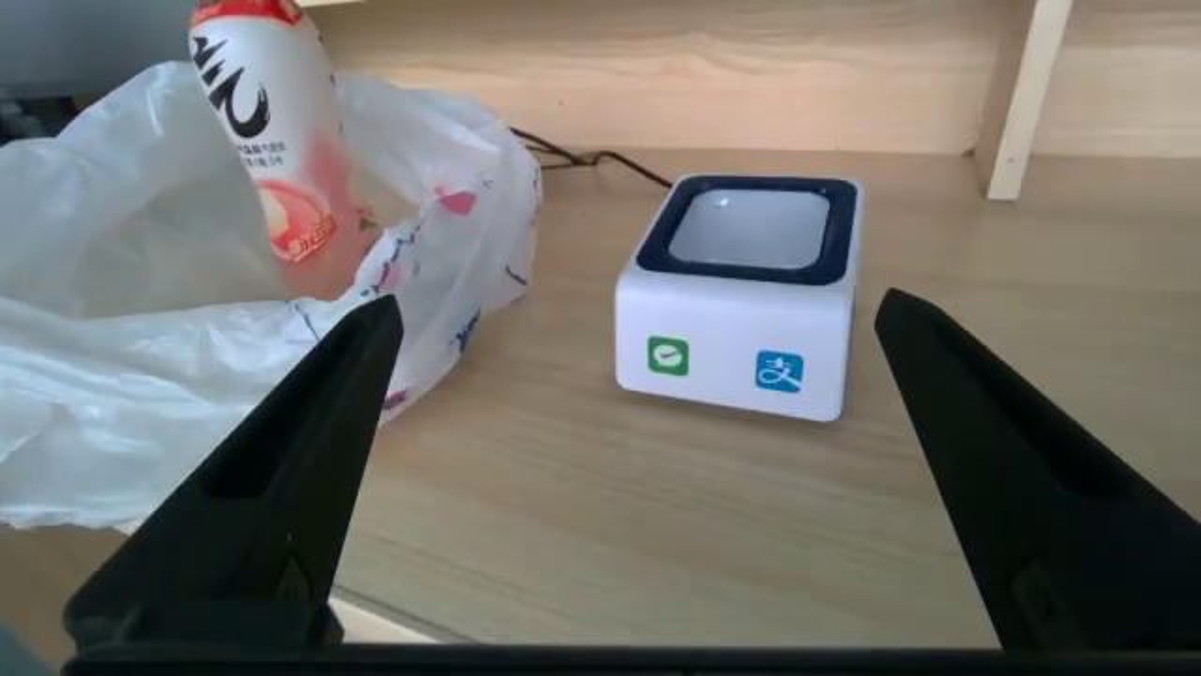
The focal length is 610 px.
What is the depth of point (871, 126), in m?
0.512
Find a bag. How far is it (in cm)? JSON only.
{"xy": [188, 393], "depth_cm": 23.9}
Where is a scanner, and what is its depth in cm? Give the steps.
Location: (745, 322)
Endpoints: (617, 282), (855, 302)
Size in pixels = √((855 - 617)² + (302 - 282)²) = 239 px
Real size ≈ 9.5 cm
Depth = focal length × real size / size in pixels = 610 × 9.5 / 239 = 24.2 cm
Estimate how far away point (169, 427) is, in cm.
23.3
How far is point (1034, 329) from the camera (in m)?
0.298
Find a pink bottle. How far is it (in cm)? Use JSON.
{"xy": [263, 130], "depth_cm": 32.2}
